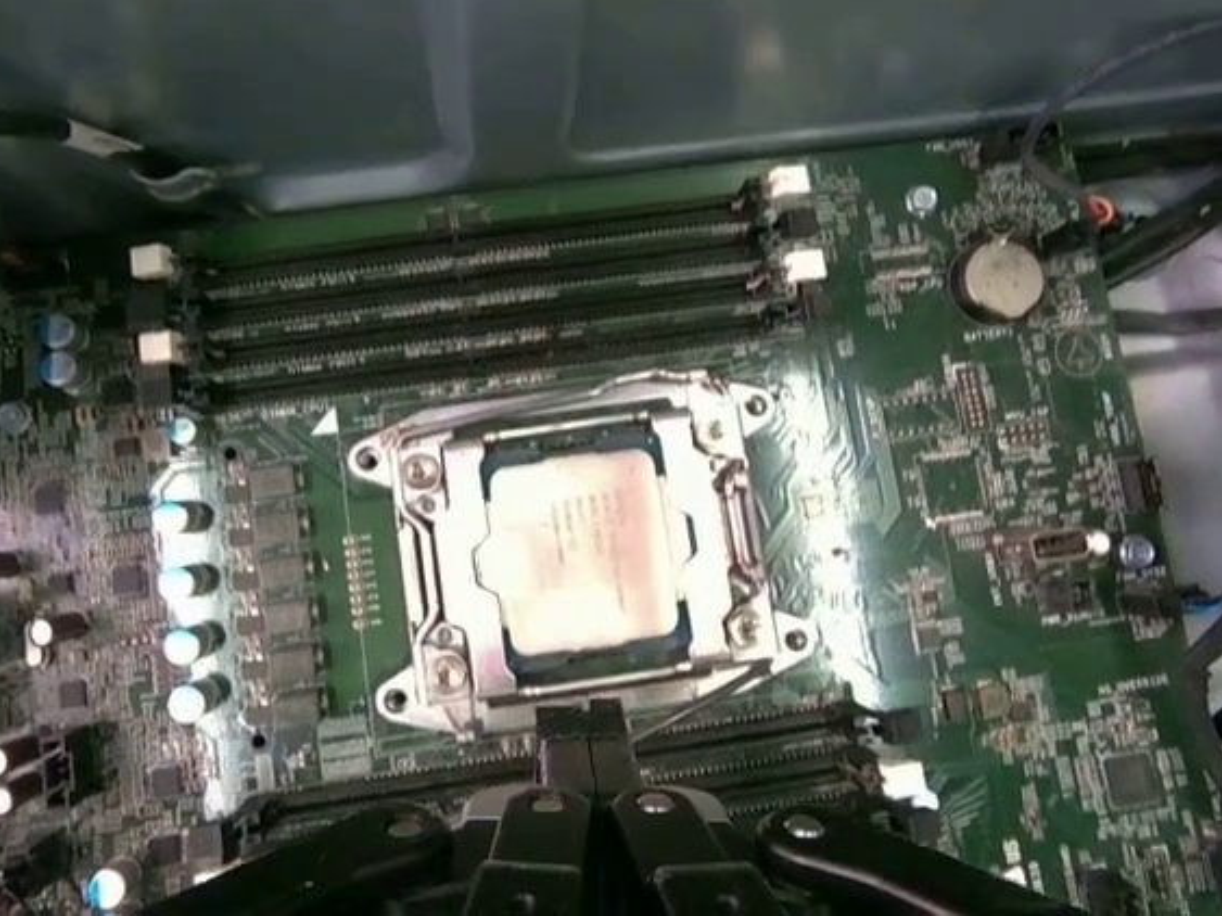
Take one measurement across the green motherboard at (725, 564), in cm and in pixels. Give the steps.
True size ≈ 26.1 cm
Opposite edges: (76, 637), (1157, 517)
Size in pixels = sqrt((1157 - 76)^2 + (637 - 517)^2) = 1088 px
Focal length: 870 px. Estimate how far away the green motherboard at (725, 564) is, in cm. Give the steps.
Distance = focal length * true size / size in pixels = 870 * 26.1 / 1088 = 20.9 cm
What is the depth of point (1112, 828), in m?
0.200
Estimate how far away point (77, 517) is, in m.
0.200
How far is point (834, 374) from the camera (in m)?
0.212
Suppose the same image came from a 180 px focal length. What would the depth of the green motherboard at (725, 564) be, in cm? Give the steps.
Distance = focal length * true size / size in pixels = 180 * 26.1 / 1088 = 4.3 cm
